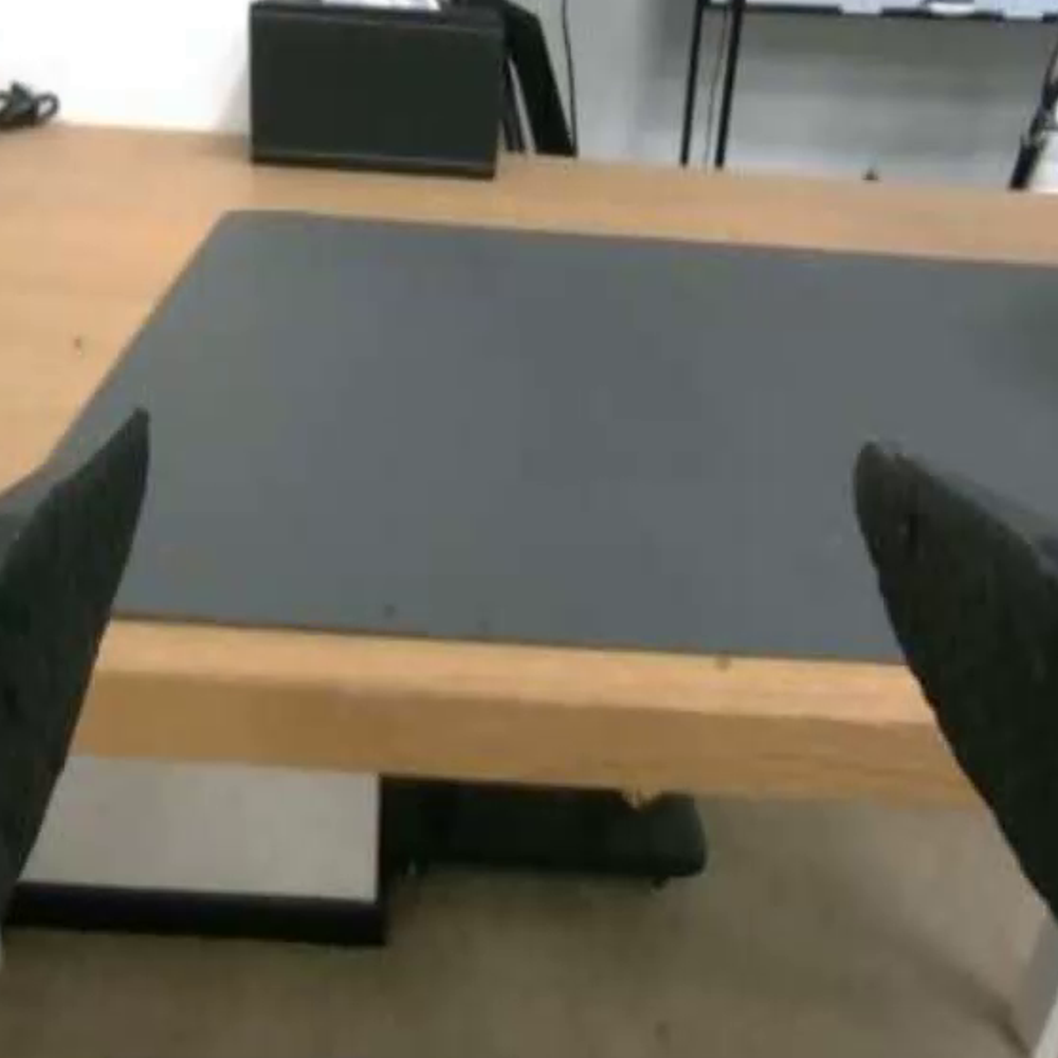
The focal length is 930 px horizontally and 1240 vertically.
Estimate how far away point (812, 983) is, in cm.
123.1
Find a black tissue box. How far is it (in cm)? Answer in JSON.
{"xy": [355, 86], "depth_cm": 73.5}
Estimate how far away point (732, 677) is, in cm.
26.7
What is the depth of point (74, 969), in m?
1.158
